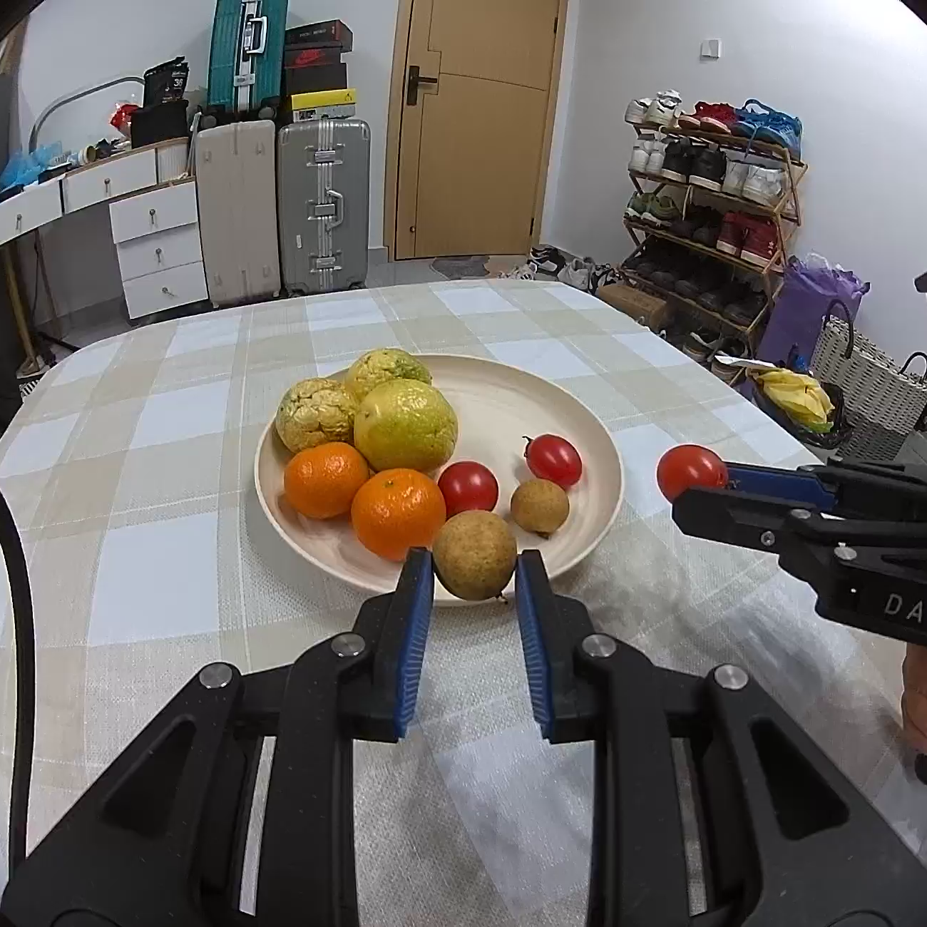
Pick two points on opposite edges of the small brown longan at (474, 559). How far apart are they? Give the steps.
Actual size ≈ 2.7 cm
Edge pixels: (474, 510), (474, 601)
Apparent size = 601 - 510 = 91 px
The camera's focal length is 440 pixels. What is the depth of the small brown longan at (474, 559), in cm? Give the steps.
Distance from the camera = focal length · actual size / apparent size = 440 · 2.7 / 91 = 13.1 cm
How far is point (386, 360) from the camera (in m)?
0.308
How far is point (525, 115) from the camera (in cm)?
234.0
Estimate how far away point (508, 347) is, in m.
0.476
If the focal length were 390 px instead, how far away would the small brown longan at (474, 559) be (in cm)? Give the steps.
Distance from the camera = focal length · actual size / apparent size = 390 · 2.7 / 91 = 11.6 cm
